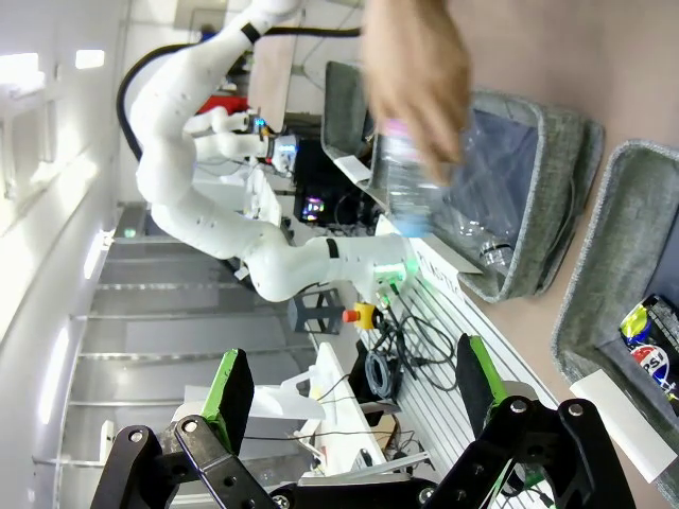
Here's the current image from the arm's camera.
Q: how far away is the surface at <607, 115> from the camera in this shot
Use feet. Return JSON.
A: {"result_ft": 1.1}
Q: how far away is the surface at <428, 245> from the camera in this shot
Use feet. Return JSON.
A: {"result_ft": 1.7}
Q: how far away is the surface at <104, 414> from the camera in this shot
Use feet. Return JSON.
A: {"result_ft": 9.0}
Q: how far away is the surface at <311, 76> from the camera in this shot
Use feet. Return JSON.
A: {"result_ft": 5.7}
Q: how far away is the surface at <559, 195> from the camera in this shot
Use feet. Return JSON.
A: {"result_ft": 1.1}
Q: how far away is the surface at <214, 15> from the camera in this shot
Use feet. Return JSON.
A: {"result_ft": 15.2}
